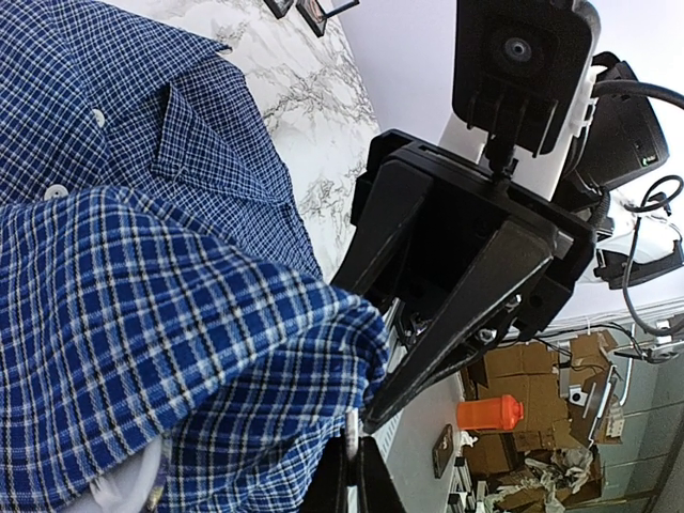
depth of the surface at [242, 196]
27 centimetres
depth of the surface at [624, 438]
238 centimetres
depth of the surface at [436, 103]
66 centimetres
